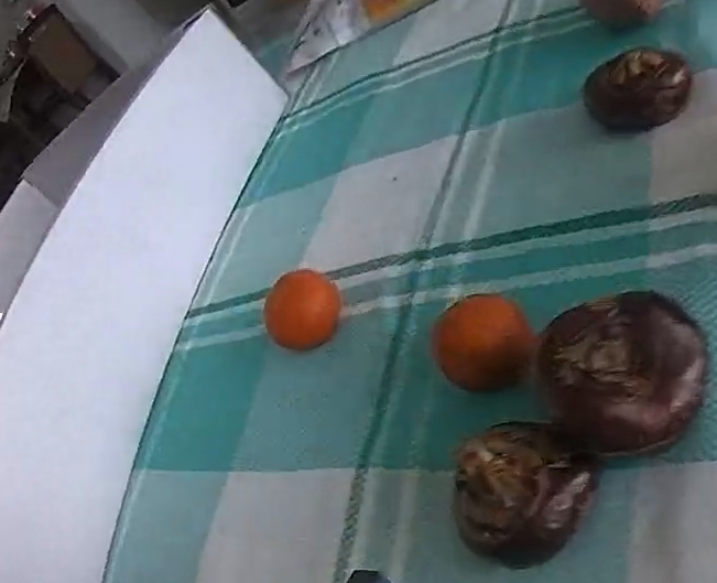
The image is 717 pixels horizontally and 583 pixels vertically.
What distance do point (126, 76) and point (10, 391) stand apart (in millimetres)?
274

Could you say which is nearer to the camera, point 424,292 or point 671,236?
point 671,236

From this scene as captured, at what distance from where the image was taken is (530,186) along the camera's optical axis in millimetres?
266

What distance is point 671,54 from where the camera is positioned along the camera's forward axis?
0.788 ft

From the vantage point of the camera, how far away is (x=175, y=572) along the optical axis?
0.268 m

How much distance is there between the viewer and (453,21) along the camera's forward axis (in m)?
0.421

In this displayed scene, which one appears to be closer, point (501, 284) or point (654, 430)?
point (654, 430)

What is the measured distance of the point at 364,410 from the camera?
0.248 metres

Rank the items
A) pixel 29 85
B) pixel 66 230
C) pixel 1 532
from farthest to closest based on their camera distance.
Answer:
1. pixel 29 85
2. pixel 66 230
3. pixel 1 532

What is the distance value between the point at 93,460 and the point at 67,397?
3.4 centimetres

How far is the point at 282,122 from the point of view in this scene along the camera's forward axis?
1.587 ft

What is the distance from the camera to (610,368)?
16.0 cm

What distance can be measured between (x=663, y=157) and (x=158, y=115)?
29.7cm

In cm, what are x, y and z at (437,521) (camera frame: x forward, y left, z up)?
(19.8, -2.3, -7.0)

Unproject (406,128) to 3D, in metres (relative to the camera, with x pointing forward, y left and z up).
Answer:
(0.360, -0.023, 0.088)

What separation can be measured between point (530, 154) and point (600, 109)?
38 millimetres

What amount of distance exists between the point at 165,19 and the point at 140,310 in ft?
14.752

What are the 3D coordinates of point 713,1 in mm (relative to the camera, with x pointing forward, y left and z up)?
(276, -157, 148)

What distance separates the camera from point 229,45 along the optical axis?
45.9 cm

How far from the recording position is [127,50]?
407.5 centimetres

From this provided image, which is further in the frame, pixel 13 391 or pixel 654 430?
pixel 13 391

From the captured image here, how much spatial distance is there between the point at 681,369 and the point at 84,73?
441.3 centimetres

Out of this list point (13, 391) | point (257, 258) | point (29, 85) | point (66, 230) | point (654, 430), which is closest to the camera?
point (654, 430)
